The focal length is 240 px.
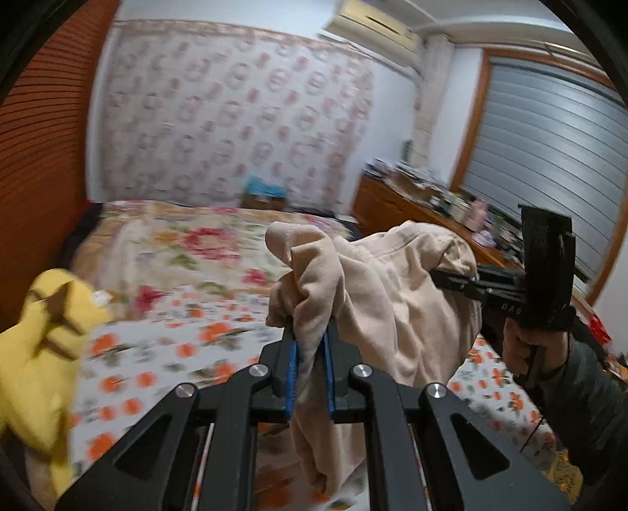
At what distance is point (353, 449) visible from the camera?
0.108 m

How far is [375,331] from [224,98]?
6.387 ft

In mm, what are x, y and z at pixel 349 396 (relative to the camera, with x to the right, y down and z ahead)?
(12, 43, 68)

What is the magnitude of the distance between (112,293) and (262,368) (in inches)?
30.03

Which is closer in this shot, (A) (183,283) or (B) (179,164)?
(A) (183,283)

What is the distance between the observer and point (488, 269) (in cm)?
25.6

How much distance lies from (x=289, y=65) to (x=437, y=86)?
130.8 cm

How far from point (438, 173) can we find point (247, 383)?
222.8 cm

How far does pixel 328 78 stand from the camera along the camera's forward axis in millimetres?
1576

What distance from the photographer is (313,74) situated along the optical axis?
152.7cm

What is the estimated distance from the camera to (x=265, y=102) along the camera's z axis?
157.1cm

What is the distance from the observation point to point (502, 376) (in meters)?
0.320

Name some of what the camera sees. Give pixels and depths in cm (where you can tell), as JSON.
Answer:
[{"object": "wooden sideboard", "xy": [397, 201], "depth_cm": 180.2}, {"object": "orange-print sheet", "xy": [157, 354], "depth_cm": 23.6}, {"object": "yellow cloth", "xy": [35, 334]}, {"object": "cream beige garment", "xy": [389, 299]}]

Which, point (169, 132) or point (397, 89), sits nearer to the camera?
point (169, 132)

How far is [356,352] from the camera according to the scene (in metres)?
0.089

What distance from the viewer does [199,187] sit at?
1745 millimetres

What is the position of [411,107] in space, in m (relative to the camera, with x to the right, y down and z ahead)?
(1.004, -1.560, 1.925)

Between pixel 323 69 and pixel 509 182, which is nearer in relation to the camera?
pixel 509 182
